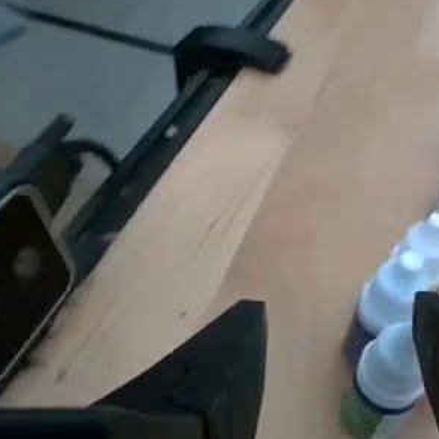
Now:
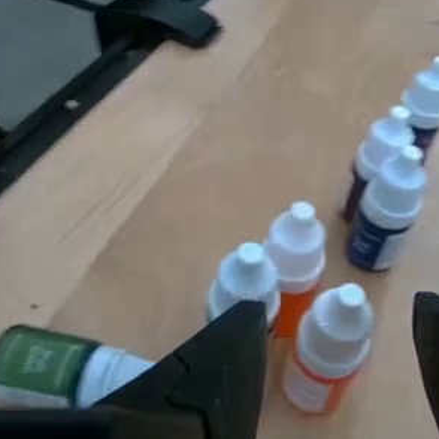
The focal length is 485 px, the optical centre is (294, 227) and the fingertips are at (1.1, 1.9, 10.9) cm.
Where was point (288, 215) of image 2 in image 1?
[423, 224]
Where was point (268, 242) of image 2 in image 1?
[411, 249]
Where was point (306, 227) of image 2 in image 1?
out of view
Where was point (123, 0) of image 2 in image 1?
[196, 34]
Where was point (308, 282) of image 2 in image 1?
out of view
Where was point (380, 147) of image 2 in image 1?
out of view
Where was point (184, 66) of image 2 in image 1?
[264, 90]
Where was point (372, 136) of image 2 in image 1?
out of view
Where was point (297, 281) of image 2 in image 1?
[436, 282]
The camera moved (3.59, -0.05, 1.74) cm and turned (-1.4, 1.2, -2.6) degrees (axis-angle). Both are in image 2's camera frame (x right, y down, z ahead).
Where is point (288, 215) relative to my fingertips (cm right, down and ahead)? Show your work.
Same point in image 1: (423, 224)
Lens distortion: small
Corrected for the turn = (423, 224) rotated by (1.4, -1.2, 2.6) degrees = (412, 218)
Disparity in x = 412 - 288 = 124 px
Pixels from centre = 412 - 294 = 118 px
Depth = (focal length · move right - pixels from centre · move ahead) / disparity = (485 · 3.59 - 118 · 1.74) / 124 = (1741.15 - 205.32) / 124 = 1535.83 / 124 = 12.4 cm
Right of the camera = (x - centre x) · depth / focal length = (288 - 294) · 12.4 / 485 = -0.2 cm
Down from the camera = (y - centre y) · depth / focal length = (215 - 227) · 12.4 / 485 = -0.3 cm
From the fingertips = (right, down, depth) - fingertips = (-0.2, -0.3, 12.4) - (1.1, 1.9, 10.9) = (-1.3, -2.2, 1.5) cm
Would closing now pinch that exact spot? no
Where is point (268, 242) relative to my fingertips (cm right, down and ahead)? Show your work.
Same point in image 1: (411, 249)
Lens distortion: small
Corrected for the turn = (411, 249) rotated by (1.4, -1.2, 2.6) degrees = (399, 242)
Disparity in x = 399 - 268 = 131 px
Pixels from centre = 399 - 294 = 105 px
Depth = (focal length · move right - pixels from centre · move ahead) / disparity = (485 · 3.59 - 105 · 1.74) / 131 = (1741.15 - 182.7) / 131 = 1558.45 / 131 = 11.9 cm
Right of the camera = (x - centre x) · depth / focal length = (268 - 294) · 11.9 / 485 = -0.6 cm
Down from the camera = (y - centre y) · depth / focal length = (242 - 227) · 11.9 / 485 = 0.4 cm
From the fingertips = (right, down, depth) - fingertips = (-0.6, 0.4, 11.9) - (1.1, 1.9, 10.9) = (-1.7, -1.5, 1.0) cm
Would closing now pinch that exact spot? maybe
